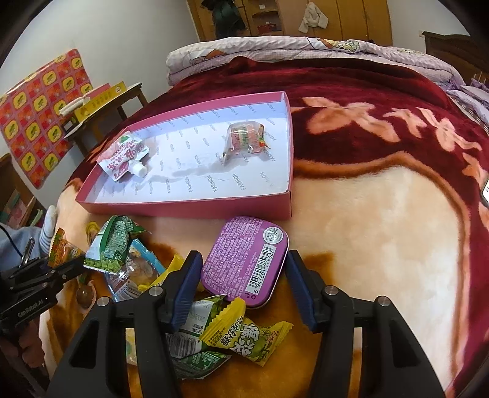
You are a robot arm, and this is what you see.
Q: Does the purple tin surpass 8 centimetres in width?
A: No.
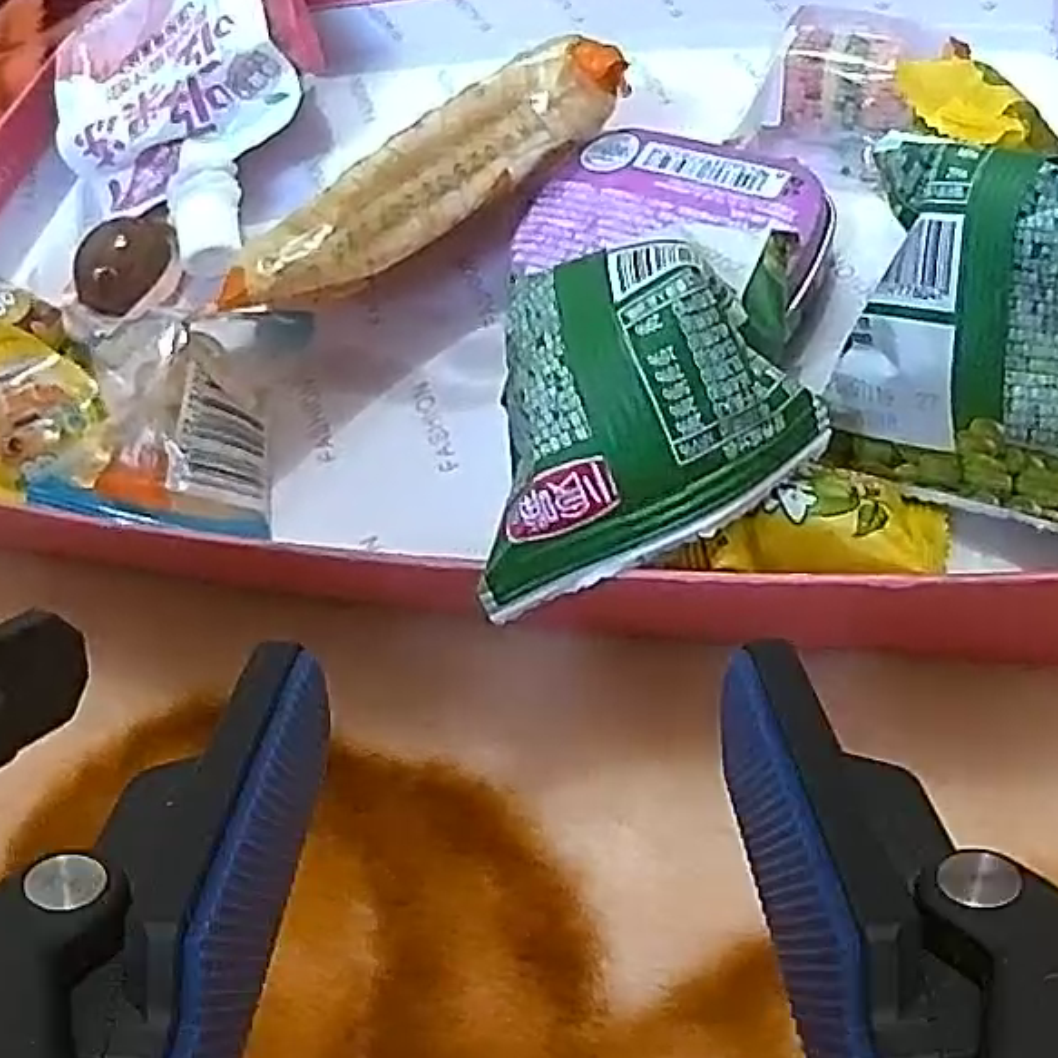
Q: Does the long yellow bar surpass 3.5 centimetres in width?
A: No.
